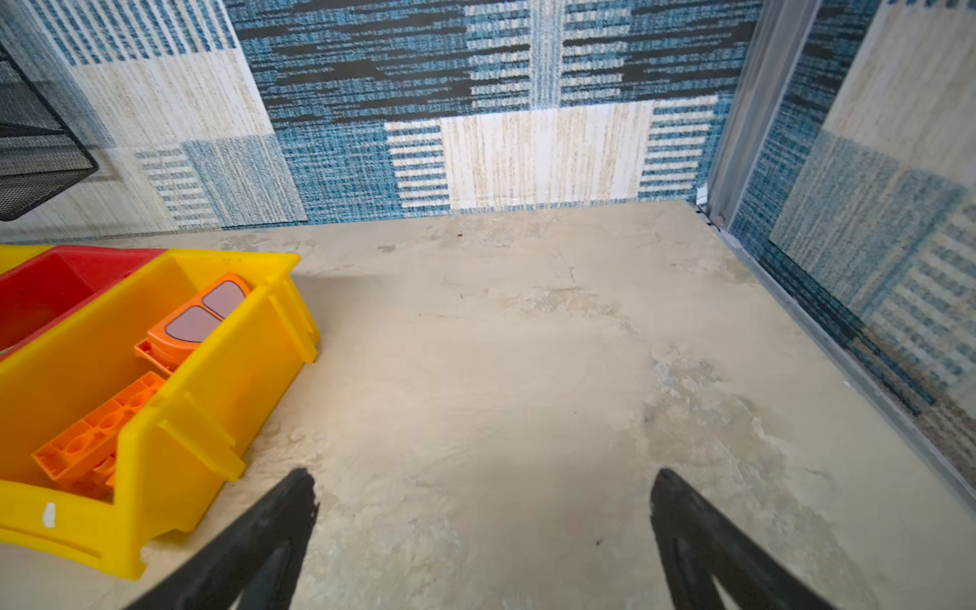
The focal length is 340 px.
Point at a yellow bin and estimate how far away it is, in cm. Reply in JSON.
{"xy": [184, 441], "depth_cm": 17.7}
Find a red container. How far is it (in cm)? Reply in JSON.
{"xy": [76, 284], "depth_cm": 30.7}
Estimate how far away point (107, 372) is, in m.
0.233
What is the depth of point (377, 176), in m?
0.464
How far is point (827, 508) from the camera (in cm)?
18.2
